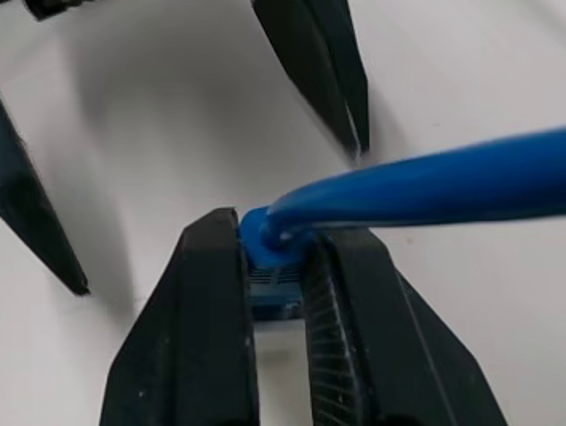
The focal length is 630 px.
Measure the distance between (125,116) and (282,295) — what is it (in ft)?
0.356

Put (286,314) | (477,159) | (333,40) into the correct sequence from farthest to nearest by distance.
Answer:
1. (333,40)
2. (286,314)
3. (477,159)

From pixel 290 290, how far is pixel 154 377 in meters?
0.037

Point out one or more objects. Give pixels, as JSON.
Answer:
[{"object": "blue cable", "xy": [499, 170]}]

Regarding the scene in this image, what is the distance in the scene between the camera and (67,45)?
20.1cm

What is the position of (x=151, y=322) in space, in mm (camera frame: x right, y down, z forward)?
(-15, 12, 71)

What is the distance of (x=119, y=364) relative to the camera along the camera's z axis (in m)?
0.068

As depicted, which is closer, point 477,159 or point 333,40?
point 477,159

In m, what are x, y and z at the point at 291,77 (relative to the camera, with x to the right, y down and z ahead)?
(0.002, -0.037, 0.173)

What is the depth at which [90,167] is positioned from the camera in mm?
181

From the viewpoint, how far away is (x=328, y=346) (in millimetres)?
74

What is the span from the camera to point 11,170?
0.409 ft

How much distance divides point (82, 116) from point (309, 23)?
0.079m

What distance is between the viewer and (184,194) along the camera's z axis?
0.173 meters

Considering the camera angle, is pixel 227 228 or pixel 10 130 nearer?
pixel 227 228

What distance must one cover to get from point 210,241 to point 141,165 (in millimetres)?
104

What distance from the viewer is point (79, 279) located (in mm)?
138

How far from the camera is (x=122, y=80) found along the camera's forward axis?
0.193 meters
